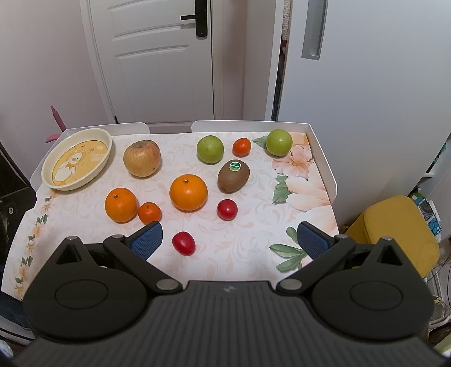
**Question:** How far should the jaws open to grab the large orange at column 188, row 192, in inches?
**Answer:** 2.4 inches

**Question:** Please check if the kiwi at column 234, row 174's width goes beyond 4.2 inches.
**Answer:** no

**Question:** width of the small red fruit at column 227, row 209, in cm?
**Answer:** 3.2 centimeters

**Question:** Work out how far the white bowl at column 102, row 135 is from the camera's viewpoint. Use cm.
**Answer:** 45.4 centimeters

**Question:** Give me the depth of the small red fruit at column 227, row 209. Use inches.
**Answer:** 12.7 inches

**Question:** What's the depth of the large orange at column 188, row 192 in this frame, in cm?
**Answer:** 31.8 centimeters

